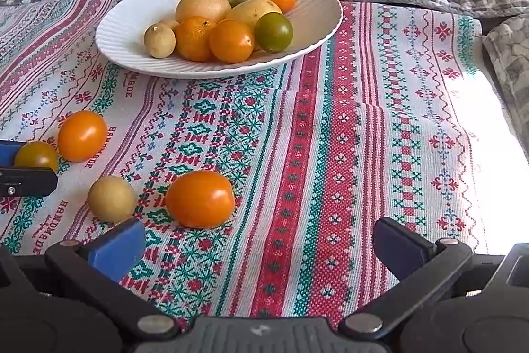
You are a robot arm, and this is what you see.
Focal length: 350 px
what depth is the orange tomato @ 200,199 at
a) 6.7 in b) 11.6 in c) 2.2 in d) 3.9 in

a) 6.7 in

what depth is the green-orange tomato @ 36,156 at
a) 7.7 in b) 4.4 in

a) 7.7 in

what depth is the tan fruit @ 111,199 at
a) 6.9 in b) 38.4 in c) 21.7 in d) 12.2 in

a) 6.9 in

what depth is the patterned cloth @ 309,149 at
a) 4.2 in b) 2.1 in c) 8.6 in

c) 8.6 in

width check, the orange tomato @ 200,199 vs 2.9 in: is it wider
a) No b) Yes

a) No

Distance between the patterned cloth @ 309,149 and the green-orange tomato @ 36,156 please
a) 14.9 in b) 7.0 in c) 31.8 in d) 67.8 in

b) 7.0 in

